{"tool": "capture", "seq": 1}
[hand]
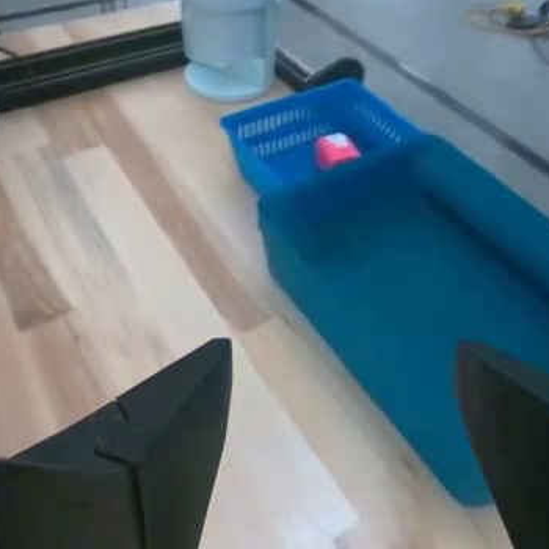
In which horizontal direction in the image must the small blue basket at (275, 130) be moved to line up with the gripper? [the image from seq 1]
Right.

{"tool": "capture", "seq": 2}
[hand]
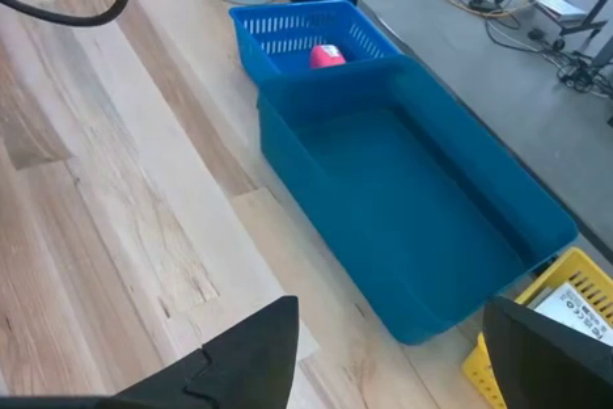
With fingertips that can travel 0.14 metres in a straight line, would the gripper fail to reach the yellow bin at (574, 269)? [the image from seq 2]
Yes.

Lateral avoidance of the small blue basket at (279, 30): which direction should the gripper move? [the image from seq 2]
Right.

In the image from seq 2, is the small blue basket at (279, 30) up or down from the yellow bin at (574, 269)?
Up.

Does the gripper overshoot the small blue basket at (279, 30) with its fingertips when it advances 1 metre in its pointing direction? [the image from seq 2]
Yes.

